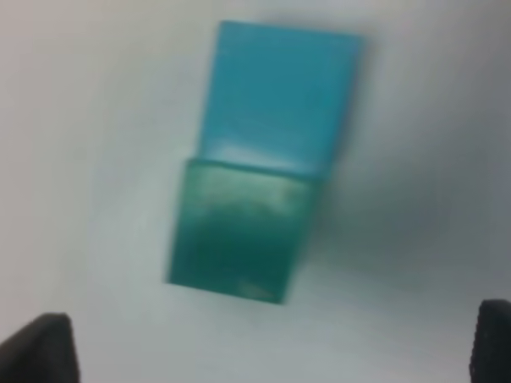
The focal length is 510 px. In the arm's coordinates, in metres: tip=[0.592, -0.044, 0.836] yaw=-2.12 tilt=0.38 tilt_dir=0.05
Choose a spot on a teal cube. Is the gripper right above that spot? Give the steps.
Teal cube: pixel (237, 232)
Spot straight below the gripper: (282, 291)
Gap right in the image ≈ -0.015 m
Gap up in the image ≈ 0.018 m
Image right, in the arm's axes = (cos(yaw), sin(yaw)) = (cos(-2.12), sin(-2.12)) = (-0.522, -0.853)
Image up, in the arm's axes = (-sin(yaw), cos(yaw)) = (0.853, -0.522)
Move = gap right · image right + gap up · image up = -0.015 · (-0.522, -0.853) + 0.018 · (0.853, -0.522) = (0.023, 0.003) m
Target = tip + move = (0.592, -0.044) + (0.023, 0.003) = (0.615, -0.041) m
Length of the move = √(0.023² + 0.003²) = 0.023 m
Lined up (within 0.02 m)? 0.023 ≥ 0.02, so no
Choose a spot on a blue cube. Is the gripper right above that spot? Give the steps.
Blue cube: pixel (280, 90)
Spot straight below the gripper: (282, 291)
Gap right in the image ≈ -0.002 m
Gap up in the image ≈ 0.060 m
Image right, in the arm's axes = (cos(yaw), sin(yaw)) = (cos(-2.12), sin(-2.12)) = (-0.522, -0.853)
Image up, in the arm's axes = (-sin(yaw), cos(yaw)) = (0.853, -0.522)
Move = gap right · image right + gap up · image up = -0.002 · (-0.522, -0.853) + 0.060 · (0.853, -0.522) = (0.052, -0.030) m
Target = tip + move = (0.592, -0.044) + (0.052, -0.030) = (0.644, -0.074) m
Length of the move = √(0.052² + (-0.030)²) = 0.060 m
Lined up (within 0.02 m)? 0.060 ≥ 0.02, so no
